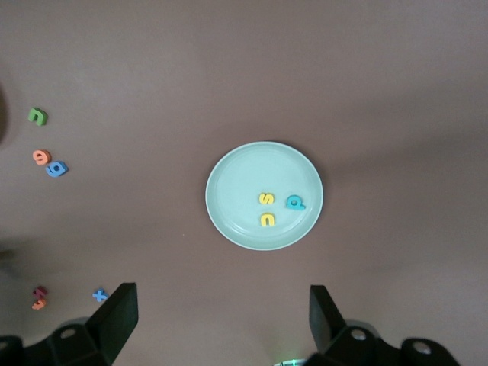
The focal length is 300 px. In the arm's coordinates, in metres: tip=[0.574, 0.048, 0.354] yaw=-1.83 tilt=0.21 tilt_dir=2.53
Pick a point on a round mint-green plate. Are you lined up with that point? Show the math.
Round mint-green plate: at (256, 168)
Spot straight below the gripper: (252, 155)
Gap right in the image: about 0.007 m
Gap up in the image: about -0.023 m
Image right, in the arm's axes = (cos(yaw), sin(yaw)) = (cos(-1.83), sin(-1.83)) = (-0.256, -0.967)
Image up, in the arm's axes = (-sin(yaw), cos(yaw)) = (0.967, -0.256)
Move = gap right * image right + gap up * image up = 0.007 * (-0.256, -0.967) + (-0.023) * (0.967, -0.256) = (-0.024, -0.001) m
Goal = tip + move = (0.574, 0.048) + (-0.024, -0.001) = (0.550, 0.047) m
Length of the move = sqrt((-0.024)^2 + (-0.001)^2) = 0.024 m
Lined up (within 0.02 m)? 0.024 >= 0.02, so no
